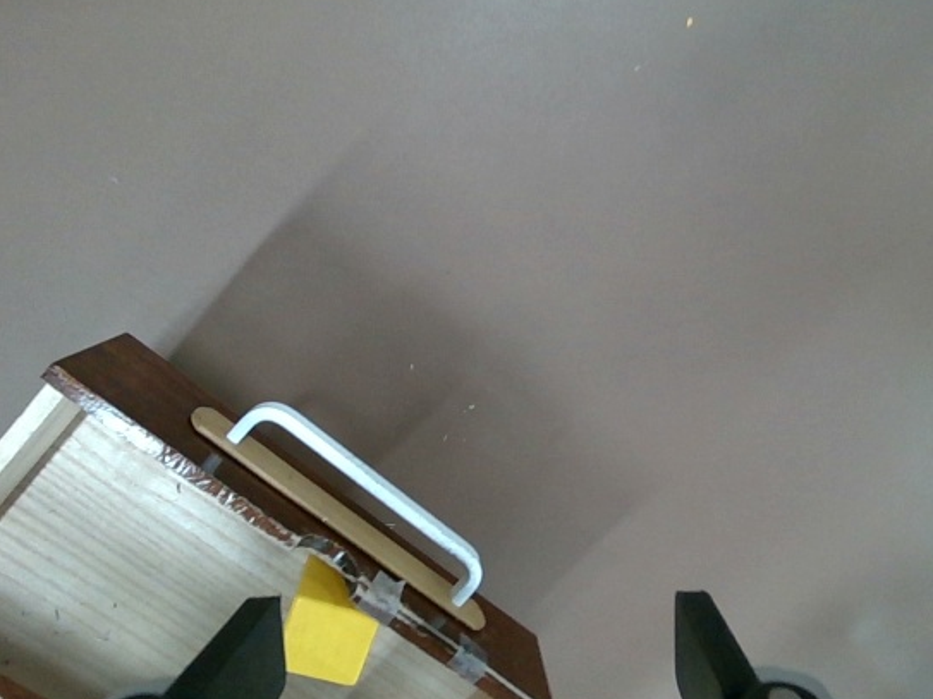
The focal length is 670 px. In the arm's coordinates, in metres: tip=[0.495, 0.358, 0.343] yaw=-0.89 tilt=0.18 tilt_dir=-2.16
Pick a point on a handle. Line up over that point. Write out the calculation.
Handle: pixel (375, 492)
Spot straight below the gripper: (480, 312)
Error right in the picture: about -0.059 m
Error up in the picture: about -0.068 m
Picture right, in the arm's axes = (cos(yaw), sin(yaw)) = (cos(-0.89), sin(-0.89)) = (0.629, -0.777)
Picture up, in the arm's axes = (-sin(yaw), cos(yaw)) = (0.777, 0.629)
Move = error right * picture right + error up * picture up = -0.059 * (0.629, -0.777) + (-0.068) * (0.777, 0.629) = (-0.090, 0.003) m
Target = tip + move = (0.495, 0.358) + (-0.090, 0.003) = (0.405, 0.361) m
Length of the move = sqrt((-0.090)^2 + 0.003^2) = 0.090 m
Lined up already (within 0.02 m)? 0.090 >= 0.02, so no
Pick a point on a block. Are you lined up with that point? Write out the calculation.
Block: pixel (329, 641)
Spot straight below the gripper: (480, 312)
Error right in the picture: about -0.088 m
Error up in the picture: about -0.148 m
Picture right, in the arm's axes = (cos(yaw), sin(yaw)) = (cos(-0.89), sin(-0.89)) = (0.629, -0.777)
Picture up, in the arm's axes = (-sin(yaw), cos(yaw)) = (0.777, 0.629)
Move = error right * picture right + error up * picture up = -0.088 * (0.629, -0.777) + (-0.148) * (0.777, 0.629) = (-0.170, -0.025) m
Target = tip + move = (0.495, 0.358) + (-0.170, -0.025) = (0.325, 0.333) m
Length of the move = sqrt((-0.170)^2 + (-0.025)^2) = 0.172 m
Lined up (within 0.02 m)? 0.172 >= 0.02, so no
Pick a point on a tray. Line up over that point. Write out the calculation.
Tray: pixel (126, 553)
Spot straight below the gripper: (480, 312)
Error right in the picture: about -0.211 m
Error up in the picture: about -0.113 m
Picture right, in the arm's axes = (cos(yaw), sin(yaw)) = (cos(-0.89), sin(-0.89)) = (0.629, -0.777)
Picture up, in the arm's axes = (-sin(yaw), cos(yaw)) = (0.777, 0.629)
Move = error right * picture right + error up * picture up = -0.211 * (0.629, -0.777) + (-0.113) * (0.777, 0.629) = (-0.221, 0.093) m
Target = tip + move = (0.495, 0.358) + (-0.221, 0.093) = (0.274, 0.451) m
Length of the move = sqrt((-0.221)^2 + 0.093^2) = 0.240 m
Lined up already (within 0.02 m)? 0.240 >= 0.02, so no
